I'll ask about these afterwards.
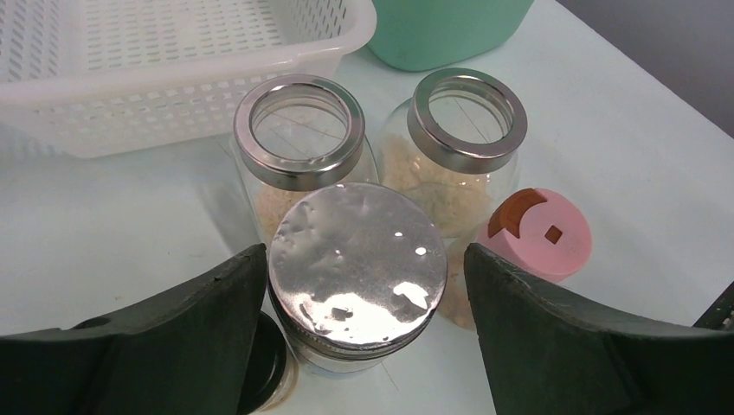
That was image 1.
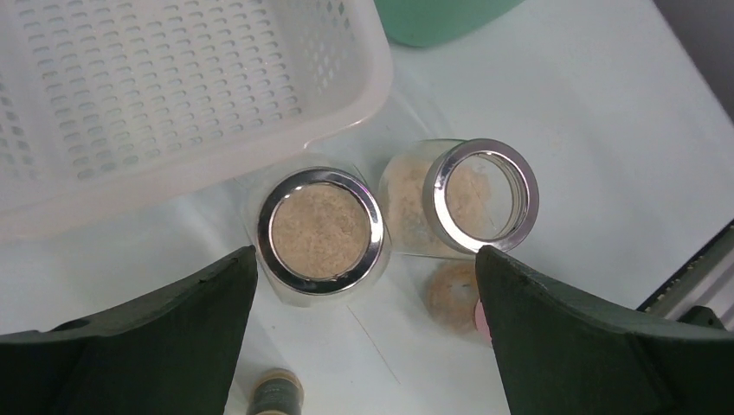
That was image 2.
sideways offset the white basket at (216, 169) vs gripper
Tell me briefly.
77 mm left.

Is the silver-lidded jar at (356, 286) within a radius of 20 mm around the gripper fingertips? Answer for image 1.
no

